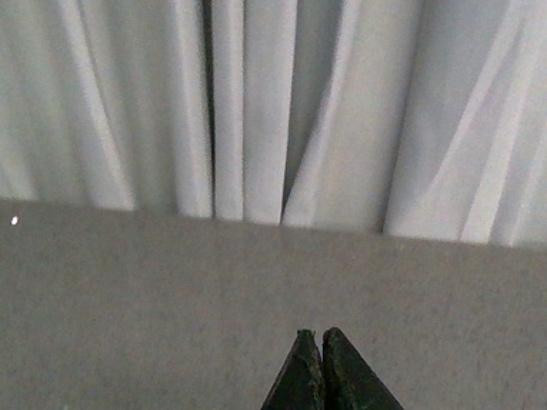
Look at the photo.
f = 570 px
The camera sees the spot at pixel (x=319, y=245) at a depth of 559 mm.
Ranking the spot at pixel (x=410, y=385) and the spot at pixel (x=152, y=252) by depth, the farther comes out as the spot at pixel (x=152, y=252).
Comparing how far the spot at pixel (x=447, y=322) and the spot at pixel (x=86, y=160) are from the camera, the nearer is the spot at pixel (x=447, y=322).
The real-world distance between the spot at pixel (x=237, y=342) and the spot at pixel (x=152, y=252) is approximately 152 mm.
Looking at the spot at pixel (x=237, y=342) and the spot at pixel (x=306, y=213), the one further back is the spot at pixel (x=306, y=213).
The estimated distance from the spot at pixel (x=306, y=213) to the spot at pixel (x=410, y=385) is 217 mm.
